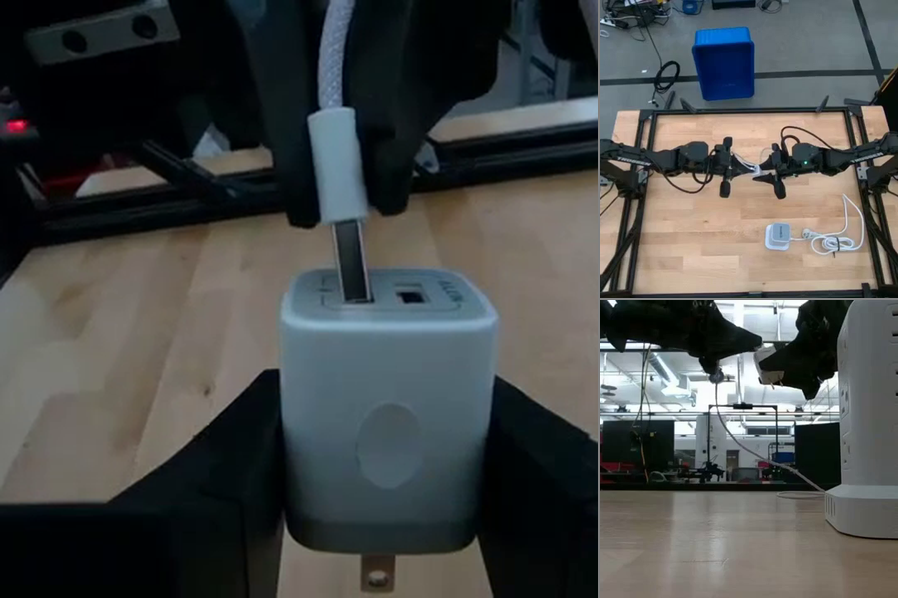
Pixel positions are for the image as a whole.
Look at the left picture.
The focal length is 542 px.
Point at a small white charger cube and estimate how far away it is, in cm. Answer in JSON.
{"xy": [388, 424], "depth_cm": 7.9}
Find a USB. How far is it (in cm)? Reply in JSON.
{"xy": [342, 150], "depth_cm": 8.3}
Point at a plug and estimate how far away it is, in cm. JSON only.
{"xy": [354, 263], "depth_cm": 8.5}
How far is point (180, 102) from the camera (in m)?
0.16
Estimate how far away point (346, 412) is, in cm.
7.9
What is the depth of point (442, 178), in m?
0.54
